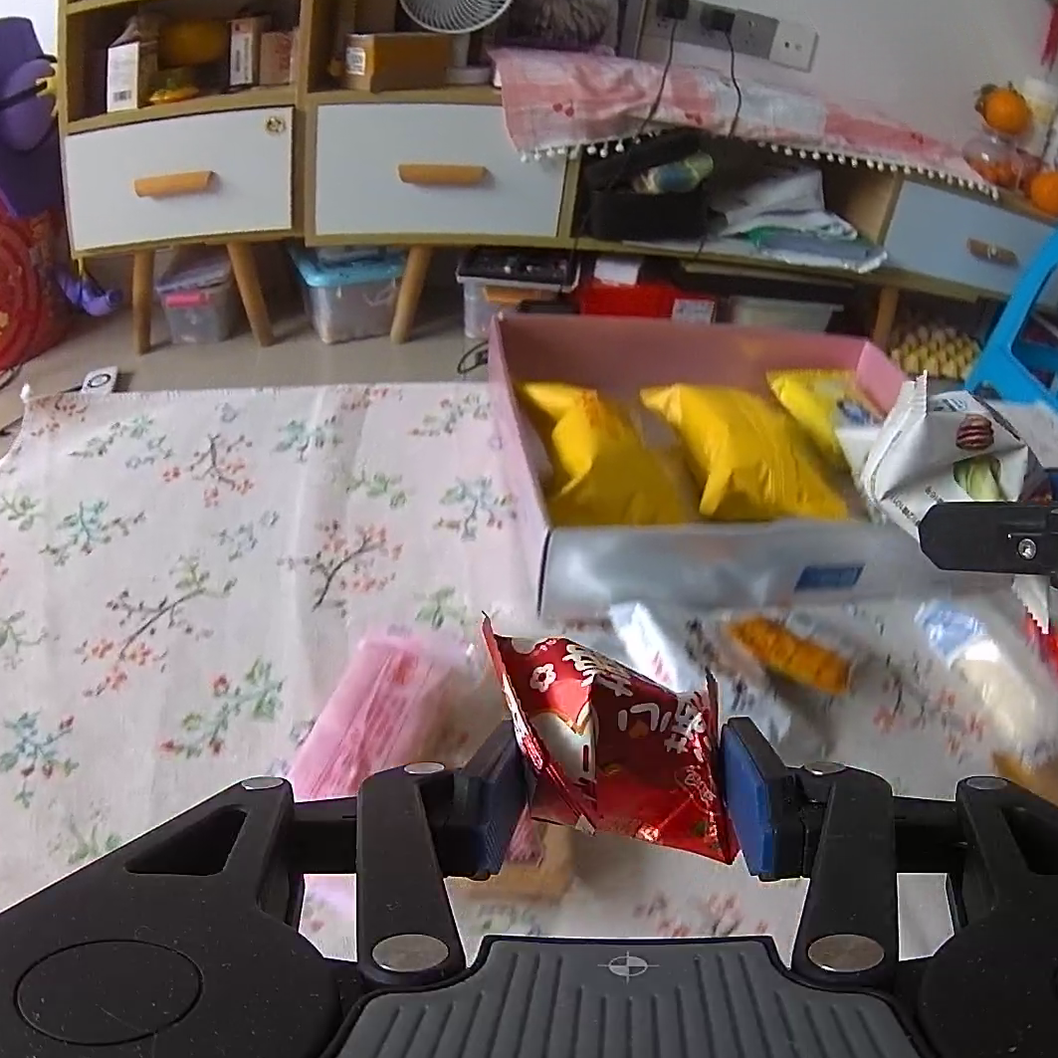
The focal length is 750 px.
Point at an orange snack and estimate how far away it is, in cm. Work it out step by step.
Location: (786, 653)
Edges: (730, 623), (847, 686)
Apparent size = √((847 - 730)² + (686 - 623)²) = 133 px
Physical size ≈ 4.9 cm
Distance = focal length × physical size / apparent size = 750 × 4.9 / 133 = 27.6 cm
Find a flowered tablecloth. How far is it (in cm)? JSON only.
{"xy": [162, 567], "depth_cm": 28.0}
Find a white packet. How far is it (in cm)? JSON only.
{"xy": [998, 695], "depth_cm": 28.0}
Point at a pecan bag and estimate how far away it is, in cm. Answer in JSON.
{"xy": [937, 456], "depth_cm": 19.2}
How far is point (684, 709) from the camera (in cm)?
14.0
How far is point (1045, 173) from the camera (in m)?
1.197
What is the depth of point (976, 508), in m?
0.173
